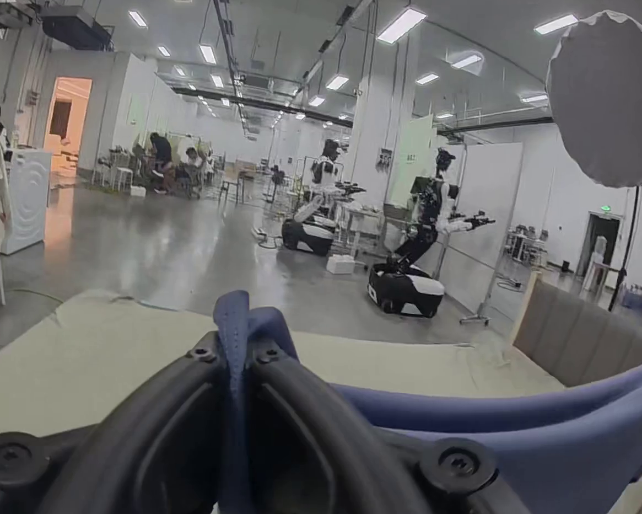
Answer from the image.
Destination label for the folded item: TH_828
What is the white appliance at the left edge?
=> Probably a washing machine
How far would I have to move to get from the bed @ (109,342) to the spot at pixel (334,342) in a straight line? A rough figure will do. Don't use digits.
=> Three feet.
Is it the spot at pixel (160,309) or the bed @ (109,342) that's closer to the camera?
=> The bed @ (109,342).
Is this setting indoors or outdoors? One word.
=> Indoors
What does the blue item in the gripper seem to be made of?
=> Soft fabric
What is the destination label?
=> TH_828
What's the length of the vector from the spot at pixel (285,231) to the spot at pixel (160,309)? A rough figure will do. Don't use digits.
=> Eleven feet.
